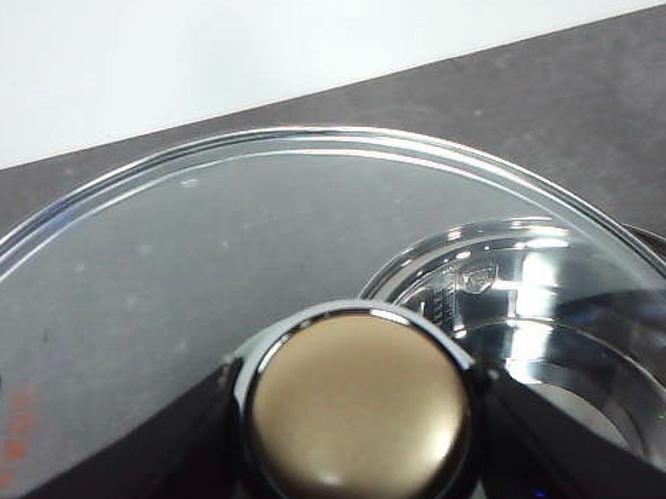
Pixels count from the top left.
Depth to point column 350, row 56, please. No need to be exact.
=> 82 cm.
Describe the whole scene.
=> A clear glass lid with a metal rim and a round, gold-coloured knob fills most of the view. A shiny metal container is partly visible through the glass on the right. Behind them is a mottled grey surface, with a plain white area at the top.
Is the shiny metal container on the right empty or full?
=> It looks empty, as its bare shiny inside can be seen.
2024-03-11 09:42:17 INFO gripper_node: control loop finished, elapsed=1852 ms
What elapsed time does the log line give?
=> The elapsed time is 1852 ms.
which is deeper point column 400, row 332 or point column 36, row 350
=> Point column 36, row 350.
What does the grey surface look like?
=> It is dark grey with a faint, mottled texture.
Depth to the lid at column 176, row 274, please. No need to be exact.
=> 19 cm.
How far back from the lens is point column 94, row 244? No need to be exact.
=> 19 cm.
